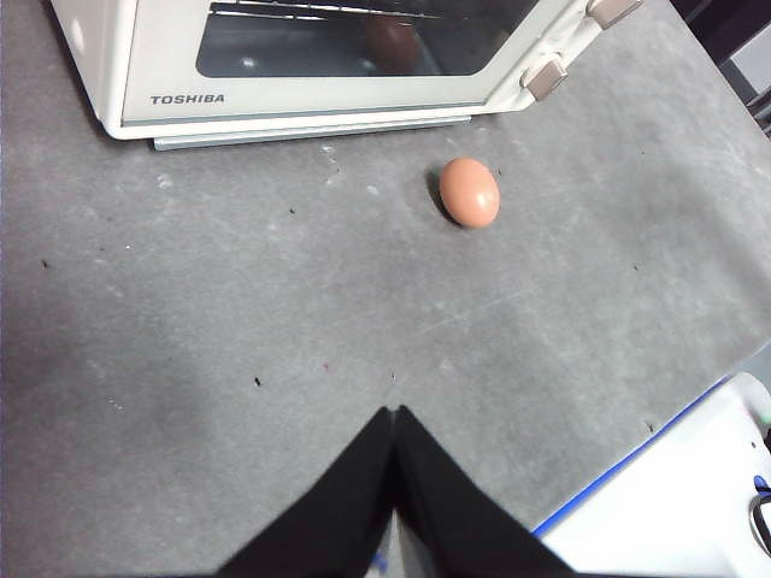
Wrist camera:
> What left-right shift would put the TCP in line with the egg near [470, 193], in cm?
right: 5.7
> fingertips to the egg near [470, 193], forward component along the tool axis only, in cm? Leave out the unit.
31.7
